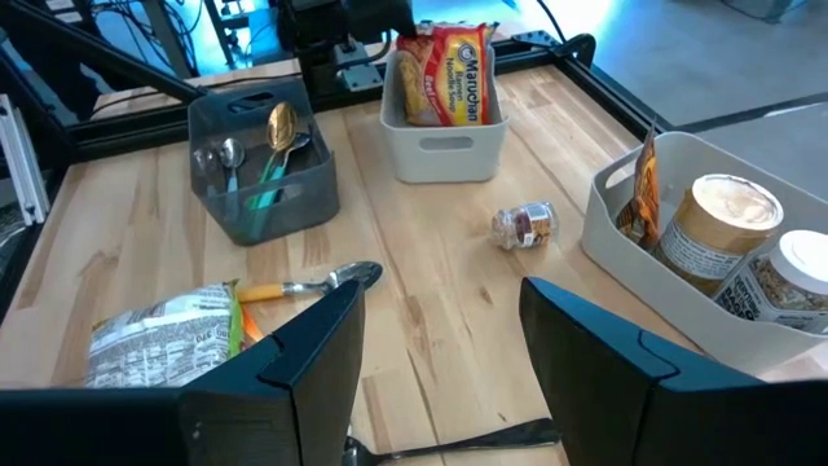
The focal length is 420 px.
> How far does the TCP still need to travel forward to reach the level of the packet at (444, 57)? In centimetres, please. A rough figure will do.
39 cm
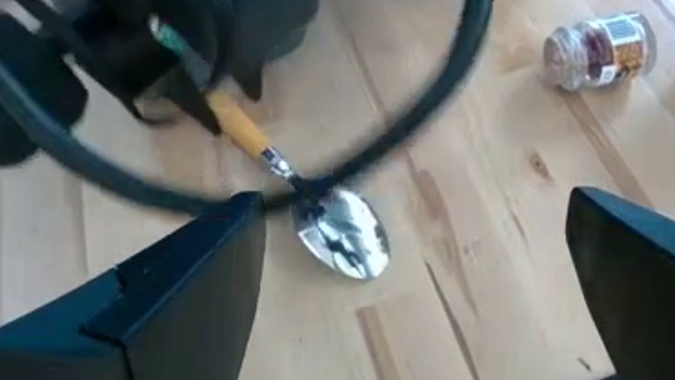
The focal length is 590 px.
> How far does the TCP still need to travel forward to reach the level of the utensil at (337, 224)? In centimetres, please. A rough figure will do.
18 cm
